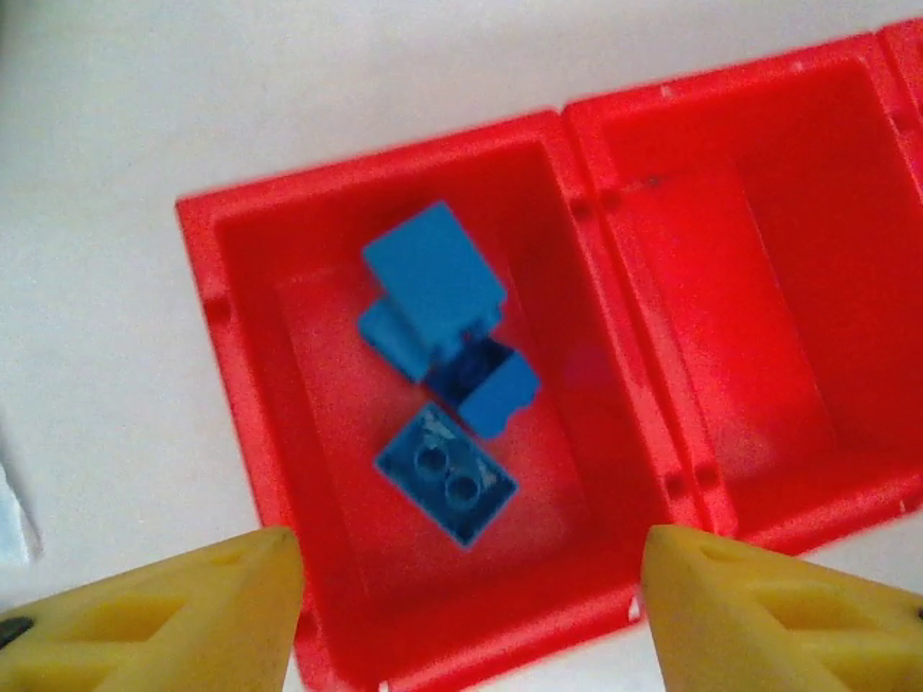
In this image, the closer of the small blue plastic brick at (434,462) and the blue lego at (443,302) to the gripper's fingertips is the blue lego.
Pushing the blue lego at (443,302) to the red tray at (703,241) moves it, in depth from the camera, farther
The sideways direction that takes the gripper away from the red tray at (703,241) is left.
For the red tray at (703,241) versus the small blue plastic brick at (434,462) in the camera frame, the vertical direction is up.
